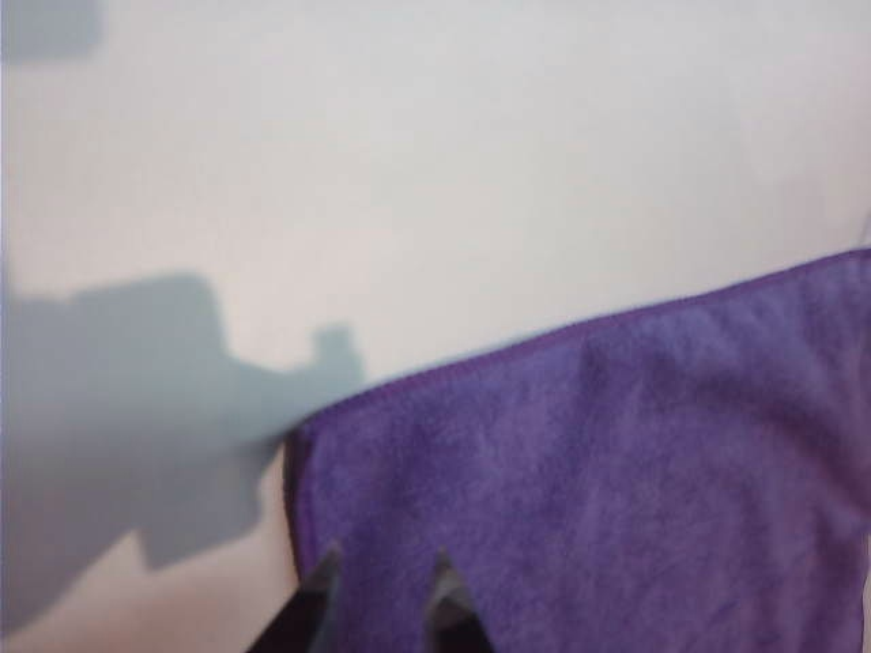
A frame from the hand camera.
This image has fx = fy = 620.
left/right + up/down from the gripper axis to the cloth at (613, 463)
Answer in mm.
Right: 64 millimeters; down: 61 millimeters.

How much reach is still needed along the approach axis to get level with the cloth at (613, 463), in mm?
95 millimeters.

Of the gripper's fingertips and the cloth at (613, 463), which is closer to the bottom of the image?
The gripper's fingertips.

